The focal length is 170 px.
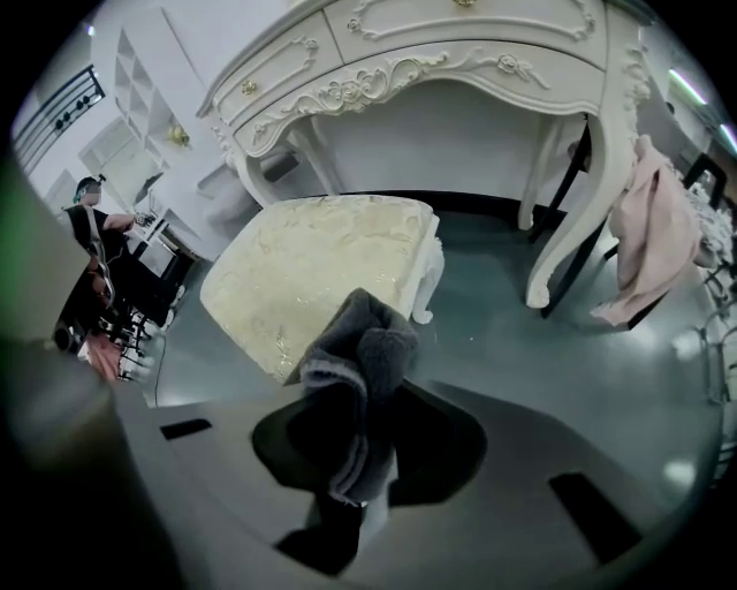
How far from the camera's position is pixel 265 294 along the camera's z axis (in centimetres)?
17.3

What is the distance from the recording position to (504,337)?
1.468 feet

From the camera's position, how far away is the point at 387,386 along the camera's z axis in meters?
0.084

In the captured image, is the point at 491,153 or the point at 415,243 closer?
the point at 415,243

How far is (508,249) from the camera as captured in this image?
58.3cm

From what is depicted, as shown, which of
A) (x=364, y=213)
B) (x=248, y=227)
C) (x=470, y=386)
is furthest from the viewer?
(x=470, y=386)

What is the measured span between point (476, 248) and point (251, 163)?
86.2 centimetres

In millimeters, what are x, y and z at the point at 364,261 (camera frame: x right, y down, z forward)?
(-8, -28, 161)

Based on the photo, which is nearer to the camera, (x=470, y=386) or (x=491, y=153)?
(x=470, y=386)

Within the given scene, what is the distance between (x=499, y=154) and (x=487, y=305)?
566 mm

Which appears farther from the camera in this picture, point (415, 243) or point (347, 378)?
point (415, 243)

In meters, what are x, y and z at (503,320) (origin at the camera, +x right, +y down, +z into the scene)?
(0.414, 0.095, 0.471)

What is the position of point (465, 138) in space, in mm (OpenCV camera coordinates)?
(341, -558, 470)

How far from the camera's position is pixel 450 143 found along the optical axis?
1.669 feet

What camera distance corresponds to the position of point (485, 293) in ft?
1.745

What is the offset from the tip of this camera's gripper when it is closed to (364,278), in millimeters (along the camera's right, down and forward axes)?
(0, -64, 49)

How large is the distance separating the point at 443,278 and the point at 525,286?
0.302m

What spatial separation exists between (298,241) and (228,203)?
25.62 inches

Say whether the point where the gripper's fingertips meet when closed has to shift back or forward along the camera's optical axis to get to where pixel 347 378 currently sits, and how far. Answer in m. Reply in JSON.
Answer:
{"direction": "back", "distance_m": 0.022}

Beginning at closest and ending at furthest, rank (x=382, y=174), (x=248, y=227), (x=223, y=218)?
(x=248, y=227) → (x=223, y=218) → (x=382, y=174)

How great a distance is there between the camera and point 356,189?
0.867m

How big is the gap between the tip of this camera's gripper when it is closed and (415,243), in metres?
0.129

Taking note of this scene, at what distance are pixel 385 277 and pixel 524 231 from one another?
2.735ft

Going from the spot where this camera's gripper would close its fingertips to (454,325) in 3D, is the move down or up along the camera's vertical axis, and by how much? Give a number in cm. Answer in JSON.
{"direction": "down", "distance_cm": 5.6}

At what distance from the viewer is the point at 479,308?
20.26 inches

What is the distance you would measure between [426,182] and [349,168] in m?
0.387

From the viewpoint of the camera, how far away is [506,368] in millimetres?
405
